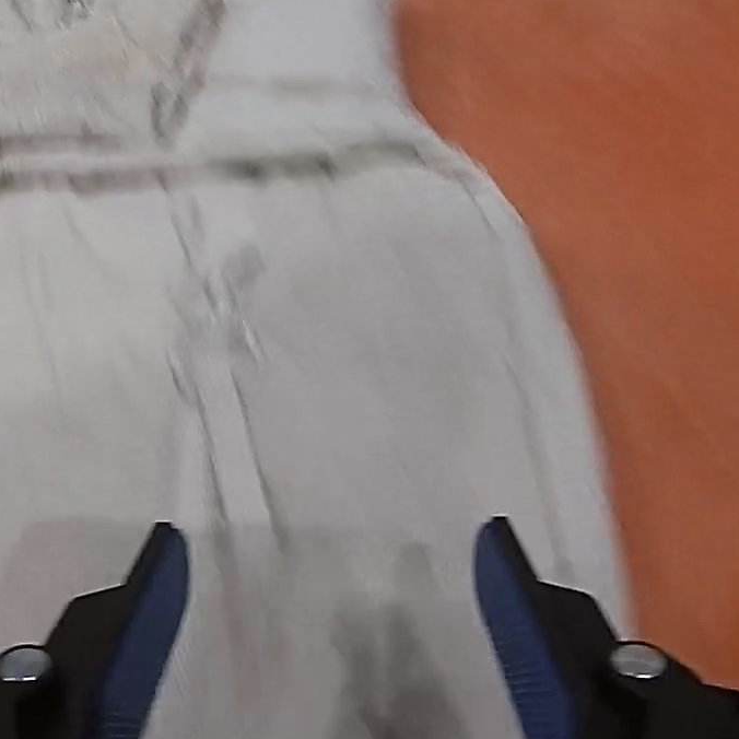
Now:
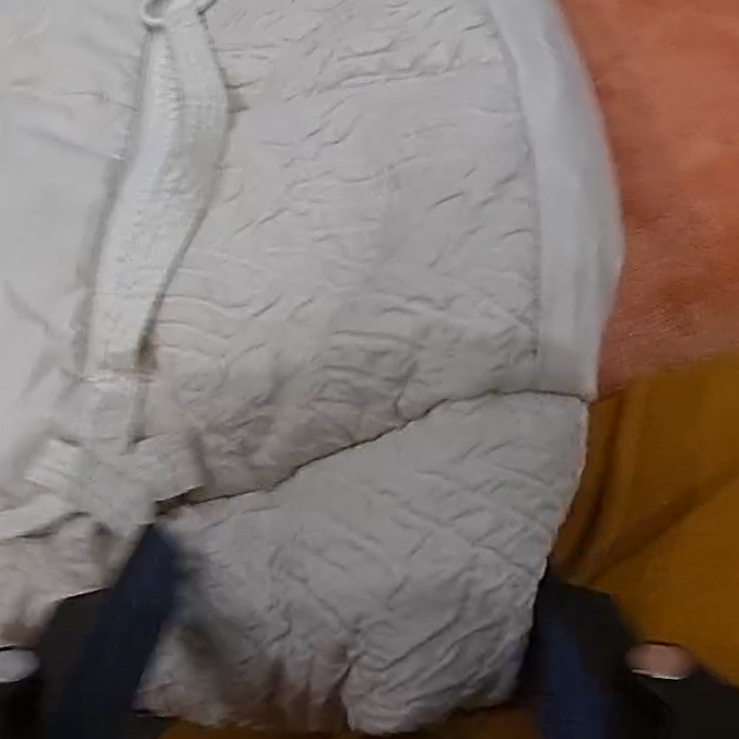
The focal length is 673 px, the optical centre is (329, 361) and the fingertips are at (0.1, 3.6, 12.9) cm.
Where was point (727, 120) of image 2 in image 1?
[727, 569]
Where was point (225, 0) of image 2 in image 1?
[268, 381]
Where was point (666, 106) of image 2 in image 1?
[676, 557]
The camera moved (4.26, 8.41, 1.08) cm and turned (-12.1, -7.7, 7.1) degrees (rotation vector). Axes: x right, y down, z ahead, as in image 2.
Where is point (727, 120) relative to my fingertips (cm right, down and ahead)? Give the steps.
Same point in image 1: (727, 569)
Lens distortion: too large to triangulate
Estimated depth ≈ 16.4 cm
Right of the camera ≈ 11.7 cm
Down from the camera ≈ -7.1 cm
Offset = (right, down, depth) − fingertips = (11.7, -7.1, 16.4) − (0.1, 3.6, 12.9) = (11.6, -10.7, 3.5) cm
Between the fingers? no
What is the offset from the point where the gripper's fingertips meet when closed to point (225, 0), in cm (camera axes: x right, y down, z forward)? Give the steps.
Same point in image 1: (268, 381)
Lens distortion: too large to triangulate
Estimated depth ≈ 19.9 cm
Right of the camera ≈ -3.5 cm
Down from the camera ≈ -12.0 cm
Offset = (right, down, depth) − fingertips = (-3.5, -12.0, 19.9) − (0.1, 3.6, 12.9) = (-3.6, -15.6, 7.0) cm
Between the fingers? no
